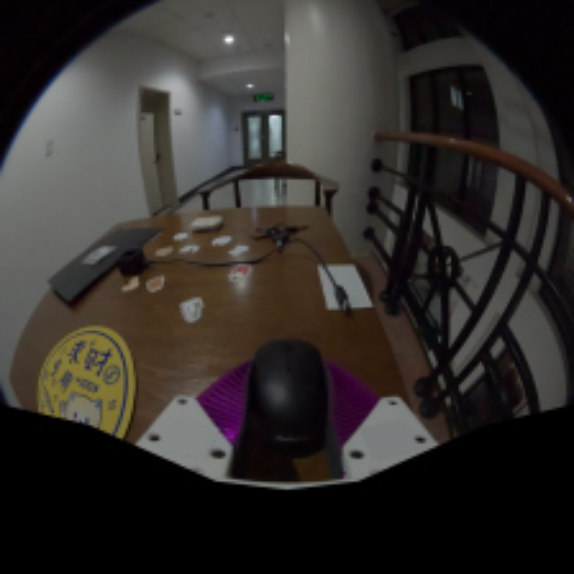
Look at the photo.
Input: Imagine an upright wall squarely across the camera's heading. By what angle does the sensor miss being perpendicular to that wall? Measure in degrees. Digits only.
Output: 53
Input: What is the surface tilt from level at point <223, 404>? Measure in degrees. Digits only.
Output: 30
